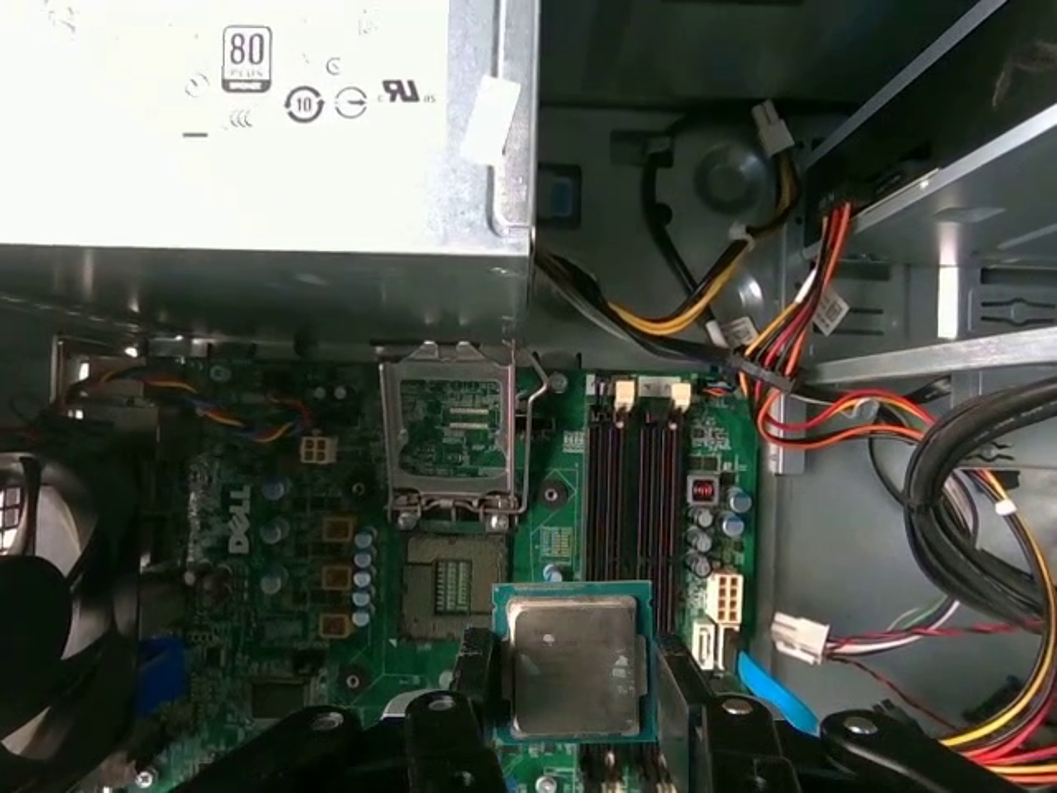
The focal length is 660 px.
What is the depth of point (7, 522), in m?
0.168
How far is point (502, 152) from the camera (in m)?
0.114
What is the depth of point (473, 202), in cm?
11.4
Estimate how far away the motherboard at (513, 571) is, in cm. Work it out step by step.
True size ≈ 21.9 cm
Opposite edges: (182, 574), (752, 569)
Apparent size = √((752 - 182)² + (574 - 569)²) = 570 px
Distance = focal length × true size / apparent size = 660 × 21.9 / 570 = 25.4 cm
